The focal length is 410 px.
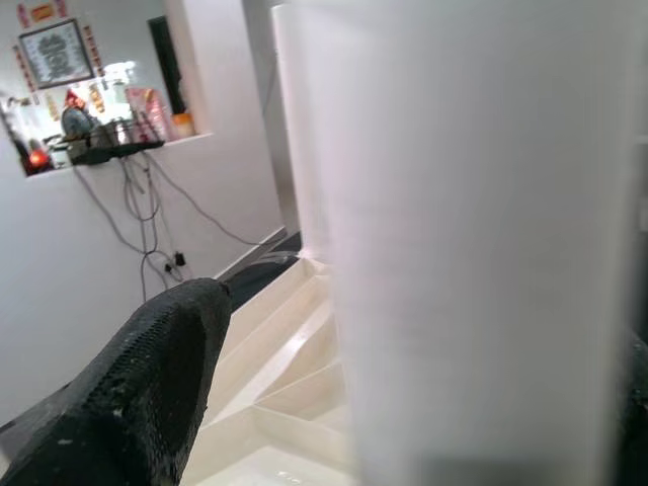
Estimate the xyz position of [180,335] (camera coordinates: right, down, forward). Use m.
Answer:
(-0.026, 0.018, 0.076)

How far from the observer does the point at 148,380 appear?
6.6cm

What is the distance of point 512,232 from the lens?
0.065 meters

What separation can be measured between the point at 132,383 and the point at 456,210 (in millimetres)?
59

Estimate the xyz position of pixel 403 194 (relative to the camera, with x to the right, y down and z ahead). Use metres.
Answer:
(0.014, -0.008, 0.072)

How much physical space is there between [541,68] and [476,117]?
0.011 metres

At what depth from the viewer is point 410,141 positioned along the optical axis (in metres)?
0.070

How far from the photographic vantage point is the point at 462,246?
6.8 cm

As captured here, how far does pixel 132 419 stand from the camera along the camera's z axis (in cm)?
6.2

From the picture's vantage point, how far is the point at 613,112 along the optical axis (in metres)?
0.060

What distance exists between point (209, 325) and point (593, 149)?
7.5cm

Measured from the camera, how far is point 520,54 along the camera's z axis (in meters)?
0.063

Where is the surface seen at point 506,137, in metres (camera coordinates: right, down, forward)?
(0.029, -0.016, 0.065)

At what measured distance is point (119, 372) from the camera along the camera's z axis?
0.211 feet

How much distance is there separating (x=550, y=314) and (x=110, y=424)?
0.223 feet

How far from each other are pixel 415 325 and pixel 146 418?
0.152 ft

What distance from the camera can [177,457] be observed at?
72 mm

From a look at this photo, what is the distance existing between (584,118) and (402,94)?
28 mm
